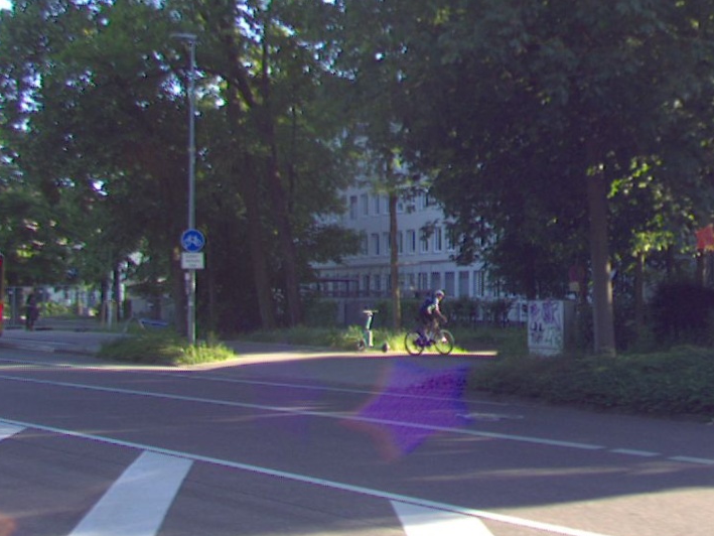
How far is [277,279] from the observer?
4245 centimetres

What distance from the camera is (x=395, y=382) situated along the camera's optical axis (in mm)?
20364

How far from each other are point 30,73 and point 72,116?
1.83 m

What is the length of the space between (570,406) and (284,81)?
25.9 m

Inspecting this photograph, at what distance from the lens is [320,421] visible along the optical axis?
12.9 metres

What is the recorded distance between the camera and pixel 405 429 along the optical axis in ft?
39.0

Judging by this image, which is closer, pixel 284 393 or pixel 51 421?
pixel 51 421

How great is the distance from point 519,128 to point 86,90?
21700 mm

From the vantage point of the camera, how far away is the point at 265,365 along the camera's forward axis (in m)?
26.8

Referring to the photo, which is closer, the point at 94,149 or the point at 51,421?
the point at 51,421

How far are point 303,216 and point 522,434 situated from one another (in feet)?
112

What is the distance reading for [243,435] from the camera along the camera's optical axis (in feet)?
37.6

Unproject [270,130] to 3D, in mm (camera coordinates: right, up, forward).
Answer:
(-2834, 4613, 36075)

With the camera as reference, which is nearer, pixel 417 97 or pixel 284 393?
pixel 417 97

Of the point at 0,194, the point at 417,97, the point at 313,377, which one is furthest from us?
the point at 0,194

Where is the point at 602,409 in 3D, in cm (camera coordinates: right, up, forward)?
(344, -194, 1377)

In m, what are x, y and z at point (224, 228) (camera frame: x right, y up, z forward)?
(-5.07, 1.53, 41.86)

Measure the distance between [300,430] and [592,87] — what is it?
5699 millimetres

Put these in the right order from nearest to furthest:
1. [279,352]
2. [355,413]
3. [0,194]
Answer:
[355,413] → [279,352] → [0,194]

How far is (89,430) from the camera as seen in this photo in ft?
39.8

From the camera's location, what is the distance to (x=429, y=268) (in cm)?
7374

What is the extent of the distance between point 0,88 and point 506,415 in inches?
1041

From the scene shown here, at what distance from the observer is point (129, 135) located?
112 feet
